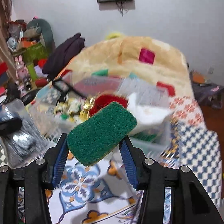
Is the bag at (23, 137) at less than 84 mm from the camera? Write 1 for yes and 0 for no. 0
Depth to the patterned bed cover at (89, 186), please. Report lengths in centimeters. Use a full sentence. The camera sees the patterned bed cover at (89, 186) at a depth of 18.6 cm.
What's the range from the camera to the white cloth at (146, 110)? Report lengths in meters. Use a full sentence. The distance from the camera to the white cloth at (146, 110) is 0.217 m.
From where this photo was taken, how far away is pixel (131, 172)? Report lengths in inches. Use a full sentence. The depth of pixel (131, 172) is 3.1 in.
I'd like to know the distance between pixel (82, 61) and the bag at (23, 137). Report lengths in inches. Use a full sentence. As the crow flies, pixel (82, 61) to the bag at (23, 137) is 26.6 in.
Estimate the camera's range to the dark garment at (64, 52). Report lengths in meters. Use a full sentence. Relative to the camera, the dark garment at (64, 52) sits at a depth of 0.769 m.
